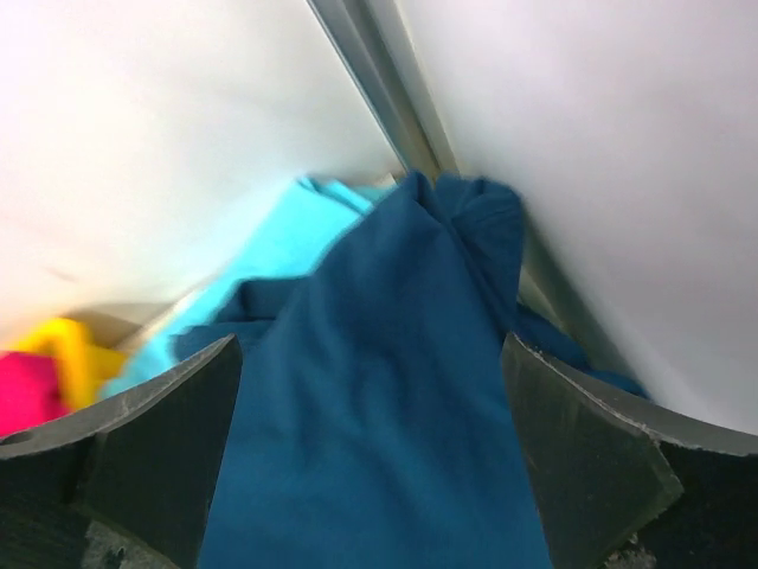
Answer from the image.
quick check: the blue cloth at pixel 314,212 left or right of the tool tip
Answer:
Left
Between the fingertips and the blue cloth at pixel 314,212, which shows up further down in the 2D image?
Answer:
The fingertips
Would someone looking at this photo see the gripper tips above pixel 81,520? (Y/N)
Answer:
Y
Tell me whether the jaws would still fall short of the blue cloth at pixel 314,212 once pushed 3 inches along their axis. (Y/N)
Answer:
Y
